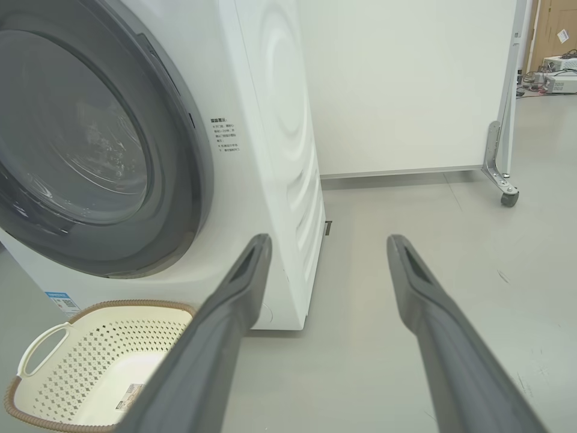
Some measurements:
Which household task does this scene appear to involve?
Doing laundry

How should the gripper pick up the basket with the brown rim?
Grasp it firmly by its rim or side handle and lift it while keeping it level.

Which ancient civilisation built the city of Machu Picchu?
The Inca civilisation

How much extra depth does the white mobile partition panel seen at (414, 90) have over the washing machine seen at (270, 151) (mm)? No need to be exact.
by 438 mm

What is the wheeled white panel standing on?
The grey floor

